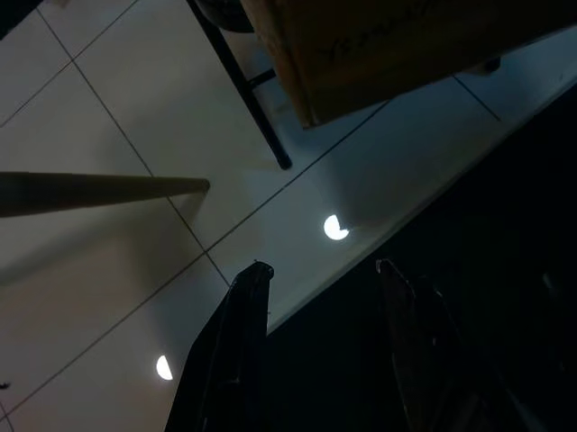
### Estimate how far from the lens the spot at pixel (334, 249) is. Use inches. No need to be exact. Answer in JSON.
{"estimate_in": 28}

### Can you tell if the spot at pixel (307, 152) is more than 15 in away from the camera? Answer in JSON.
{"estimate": true}

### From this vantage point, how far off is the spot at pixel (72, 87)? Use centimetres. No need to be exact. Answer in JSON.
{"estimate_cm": 86}

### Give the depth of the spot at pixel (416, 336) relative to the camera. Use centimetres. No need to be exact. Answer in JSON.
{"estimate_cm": 8}

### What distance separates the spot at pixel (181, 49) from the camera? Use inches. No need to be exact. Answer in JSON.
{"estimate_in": 32}

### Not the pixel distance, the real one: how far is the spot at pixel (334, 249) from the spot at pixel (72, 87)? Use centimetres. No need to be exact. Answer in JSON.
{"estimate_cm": 73}

